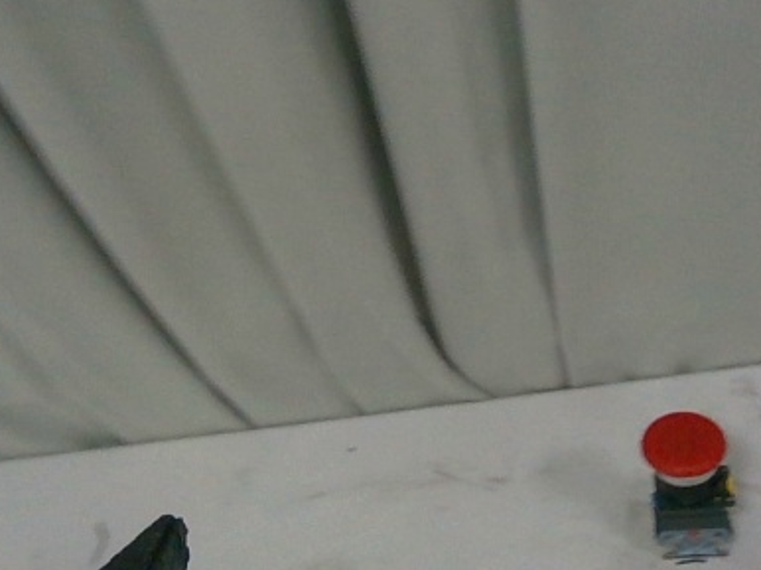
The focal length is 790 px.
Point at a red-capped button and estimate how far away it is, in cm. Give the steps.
Position in the image: (685, 442)
Edges: (643, 453), (724, 436)
Size in the image = √((724 - 643)² + (453 - 436)²) = 83 px
Actual size ≈ 3.7 cm
Distance = focal length × actual size / size in the image = 790 × 3.7 / 83 = 35.2 cm
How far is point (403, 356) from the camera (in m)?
0.475
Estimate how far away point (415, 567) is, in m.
0.442
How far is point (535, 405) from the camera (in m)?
0.504
